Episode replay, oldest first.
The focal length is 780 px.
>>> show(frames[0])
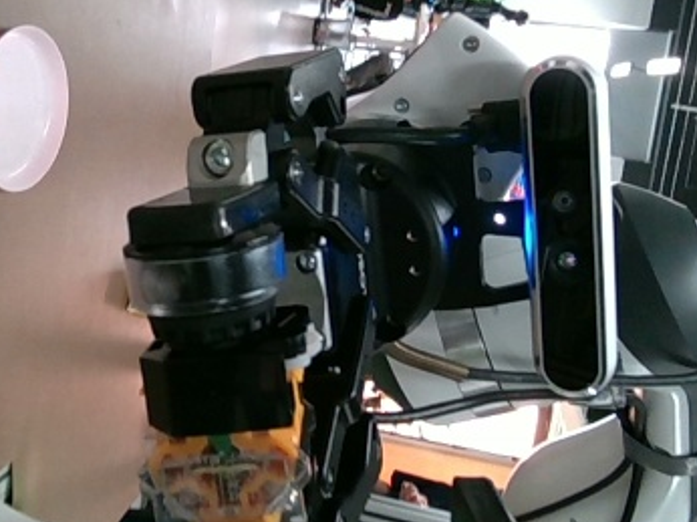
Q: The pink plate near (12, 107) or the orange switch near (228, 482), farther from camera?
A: The pink plate lies farther out.
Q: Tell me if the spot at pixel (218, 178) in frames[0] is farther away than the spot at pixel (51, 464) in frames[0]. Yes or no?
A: no
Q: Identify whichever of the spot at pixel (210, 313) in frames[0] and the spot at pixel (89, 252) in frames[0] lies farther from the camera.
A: The spot at pixel (89, 252) in frames[0] is more distant.
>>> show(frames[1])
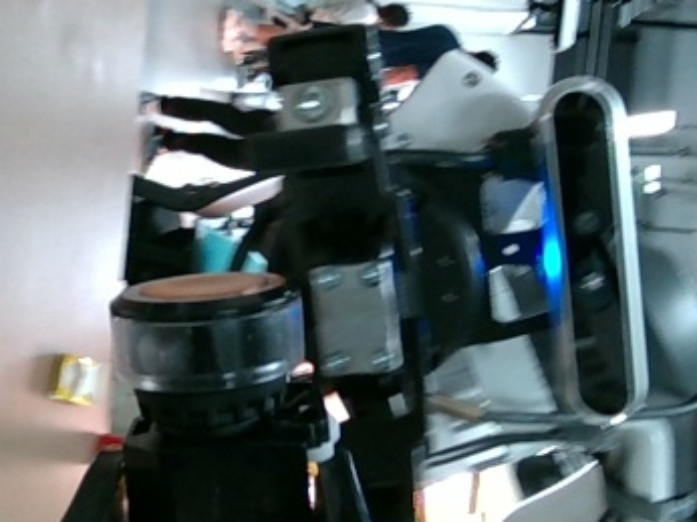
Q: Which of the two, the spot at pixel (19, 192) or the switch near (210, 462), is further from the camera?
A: The spot at pixel (19, 192), it's more distant.
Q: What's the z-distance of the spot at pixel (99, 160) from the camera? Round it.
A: Roughly 127 cm from the viewpoint.
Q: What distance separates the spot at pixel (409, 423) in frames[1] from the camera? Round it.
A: The depth is 24 cm.
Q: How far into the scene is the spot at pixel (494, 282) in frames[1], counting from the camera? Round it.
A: 25 cm from the camera.
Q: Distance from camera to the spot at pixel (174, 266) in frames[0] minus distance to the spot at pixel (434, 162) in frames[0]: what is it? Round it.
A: Estimated -12 cm.
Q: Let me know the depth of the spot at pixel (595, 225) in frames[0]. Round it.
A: Depth: 24 cm.
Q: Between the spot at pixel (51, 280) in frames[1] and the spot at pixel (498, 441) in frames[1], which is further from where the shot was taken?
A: It's the spot at pixel (51, 280) in frames[1].
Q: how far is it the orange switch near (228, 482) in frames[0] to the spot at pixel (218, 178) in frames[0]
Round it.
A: Approximately 6 cm.
